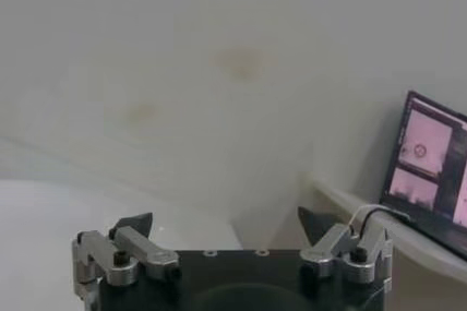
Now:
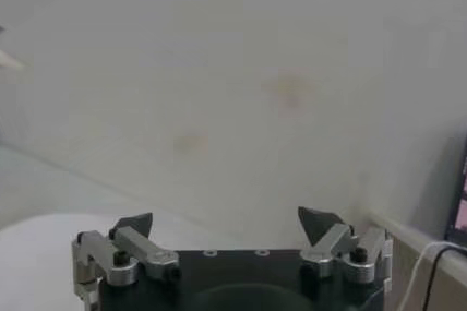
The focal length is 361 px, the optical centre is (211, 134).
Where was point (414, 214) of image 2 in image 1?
[355, 182]
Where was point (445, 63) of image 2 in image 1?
[386, 40]
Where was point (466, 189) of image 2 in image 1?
[400, 158]
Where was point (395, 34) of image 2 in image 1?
[341, 10]
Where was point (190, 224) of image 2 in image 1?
[142, 194]
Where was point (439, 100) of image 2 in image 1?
[380, 76]
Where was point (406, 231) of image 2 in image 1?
[347, 198]
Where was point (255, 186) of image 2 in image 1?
[206, 156]
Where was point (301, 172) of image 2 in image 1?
[251, 144]
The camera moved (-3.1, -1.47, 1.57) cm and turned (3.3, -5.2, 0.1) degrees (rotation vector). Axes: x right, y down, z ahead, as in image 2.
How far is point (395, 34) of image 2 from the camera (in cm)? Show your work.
Match in image 1: (341, 10)
Lens distortion: small
Corrected for the turn = (341, 10) rotated by (-3.3, 5.2, -0.1) degrees = (376, 28)
Parallax in x = 376 - 395 = -19 px
Pixels from centre = 376 - 211 = 165 px
Depth = (focal length * move right - pixels from centre * move ahead) / parallax = (361 * (-3.1) - 165 * 1.57) / (-19) = (-1119.1 - 259.05) / (-19) = -1378.15 / (-19) = 72.5 cm
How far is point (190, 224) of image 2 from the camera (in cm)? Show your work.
Match in image 1: (142, 194)
Lens distortion: small
Corrected for the turn = (142, 194) rotated by (-3.3, 5.2, -0.1) degrees = (175, 215)
Parallax in x = 175 - 190 = -15 px
Pixels from centre = 175 - 211 = -36 px
Depth = (focal length * move right - pixels from centre * move ahead) / parallax = (361 * (-3.1) - (-36) * 1.57) / (-15) = (-1119.1 - (-56.52)) / (-15) = -1062.58 / (-15) = 70.8 cm
